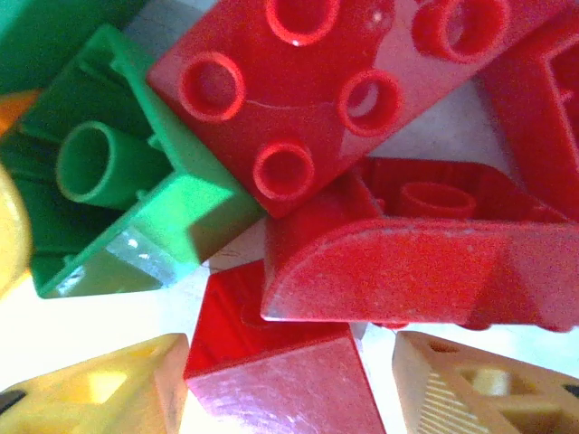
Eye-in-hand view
- the red brick @ [272, 357] observed depth: 0.06 metres
- extra camera distance the point at [33, 328] compared to the point at [163, 32]: 0.03 metres
- the point at [552, 337] vs the point at [235, 417] farther: the point at [552, 337]
- sensor-to-point at [440, 364] distance: 0.07 metres
- the point at [479, 83] z distance from camera: 0.07 metres
- real distance the point at [440, 364] to the red brick @ [272, 357]: 0.03 metres
